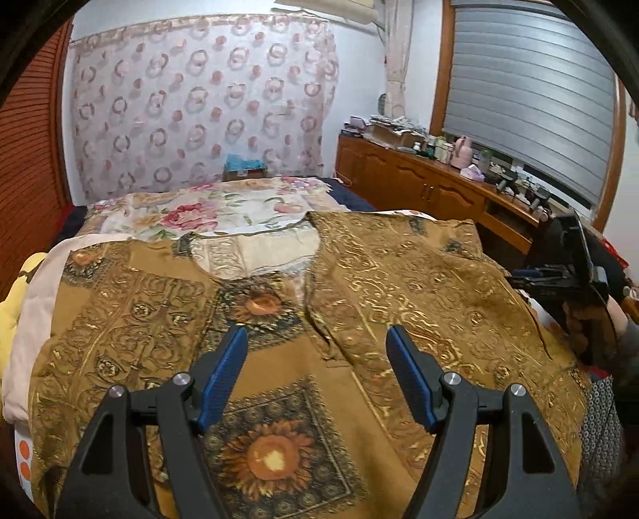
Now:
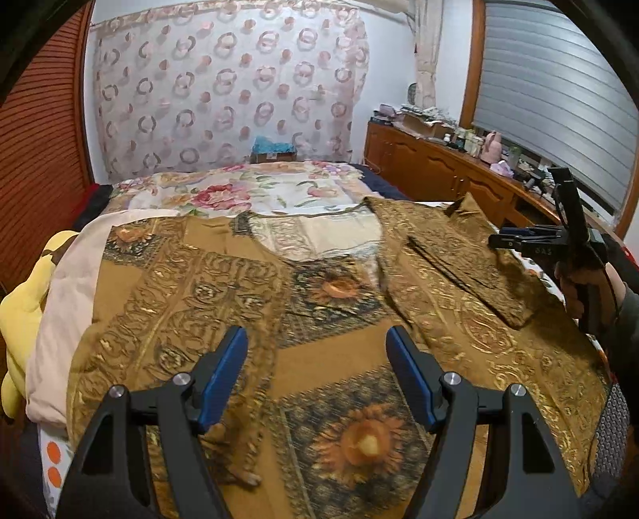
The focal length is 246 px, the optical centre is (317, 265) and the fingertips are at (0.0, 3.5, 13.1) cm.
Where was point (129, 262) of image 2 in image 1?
[81, 284]
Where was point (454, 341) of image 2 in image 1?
[382, 356]
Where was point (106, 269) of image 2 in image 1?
[62, 290]
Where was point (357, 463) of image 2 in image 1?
[262, 476]
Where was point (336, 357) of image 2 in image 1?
[249, 373]
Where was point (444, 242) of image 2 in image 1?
[385, 253]
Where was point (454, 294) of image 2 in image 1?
[390, 306]
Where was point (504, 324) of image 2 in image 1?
[448, 336]
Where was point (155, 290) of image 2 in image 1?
[99, 309]
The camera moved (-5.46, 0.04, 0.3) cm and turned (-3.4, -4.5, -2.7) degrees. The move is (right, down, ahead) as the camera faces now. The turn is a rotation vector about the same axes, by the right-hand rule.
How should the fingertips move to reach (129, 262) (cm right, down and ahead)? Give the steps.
Same point in image 1: (81, 284)
Lens distortion: too large to triangulate
Depth by eye ≈ 17.9 cm
Right of the camera ≈ -17.3 cm
Down from the camera ≈ -0.2 cm
From the fingertips = (right, down, depth) - fingertips = (-17.3, -0.2, 17.9) - (0.0, 3.5, 13.1) = (-17.3, -3.7, 4.8) cm
Would closing now pinch that exact spot? no
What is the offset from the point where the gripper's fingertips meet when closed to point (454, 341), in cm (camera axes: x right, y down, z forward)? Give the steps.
Same point in image 1: (382, 356)
Lens distortion: too large to triangulate
Depth by eye ≈ 18.2 cm
Right of the camera ≈ 11.9 cm
Down from the camera ≈ 6.6 cm
From the fingertips = (right, down, depth) - fingertips = (11.9, 6.6, 18.2) - (0.0, 3.5, 13.1) = (11.9, 3.1, 5.1) cm
Would closing now pinch that exact spot? no
